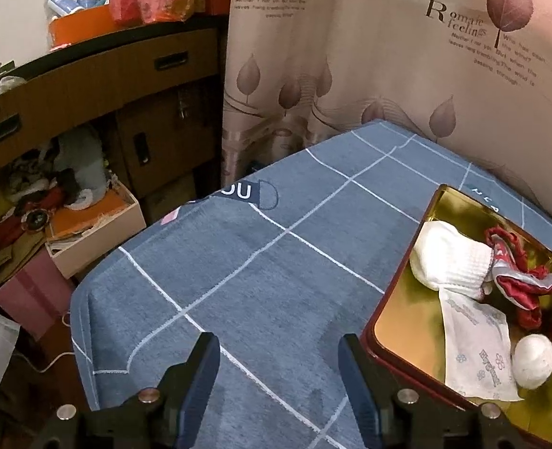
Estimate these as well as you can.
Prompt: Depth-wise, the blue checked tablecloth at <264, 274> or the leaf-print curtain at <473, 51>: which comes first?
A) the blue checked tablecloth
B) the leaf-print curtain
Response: A

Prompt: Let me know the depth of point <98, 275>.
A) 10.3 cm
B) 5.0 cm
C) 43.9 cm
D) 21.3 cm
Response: D

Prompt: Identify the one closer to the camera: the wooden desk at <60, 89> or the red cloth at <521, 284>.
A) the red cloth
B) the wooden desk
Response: A

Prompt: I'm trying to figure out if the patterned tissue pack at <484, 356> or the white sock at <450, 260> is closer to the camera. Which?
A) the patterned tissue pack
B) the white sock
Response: A

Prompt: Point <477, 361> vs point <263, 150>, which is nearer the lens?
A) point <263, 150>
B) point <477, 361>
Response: B

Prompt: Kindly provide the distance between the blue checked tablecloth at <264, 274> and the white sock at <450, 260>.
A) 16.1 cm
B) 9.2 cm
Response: A

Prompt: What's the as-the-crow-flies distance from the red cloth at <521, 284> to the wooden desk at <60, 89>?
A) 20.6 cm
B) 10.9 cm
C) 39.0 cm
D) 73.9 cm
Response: D

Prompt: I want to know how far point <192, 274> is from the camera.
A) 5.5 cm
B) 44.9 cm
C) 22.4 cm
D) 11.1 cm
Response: C

